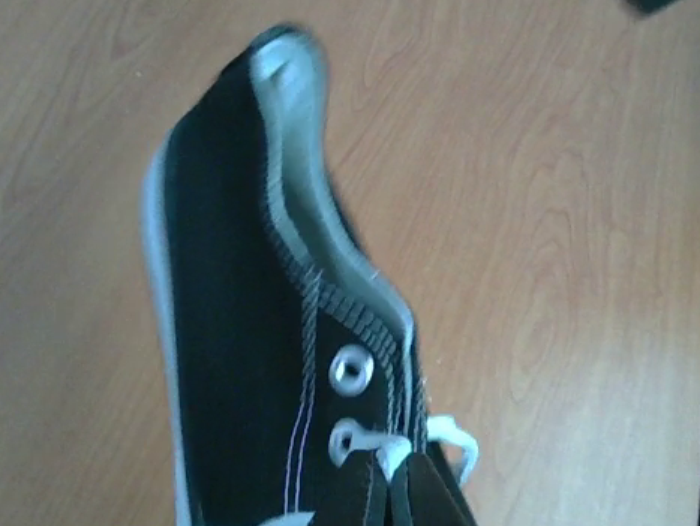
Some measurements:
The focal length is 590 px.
the point at 254,89 range from camera = 0.156 metres
farther one between the point at 673,246 and the point at 400,337 = The point at 673,246
the point at 254,89 to the point at 42,502 straight line = 0.298 metres
the point at 42,502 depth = 0.338 metres
depth to the point at 657,39 = 0.544 metres
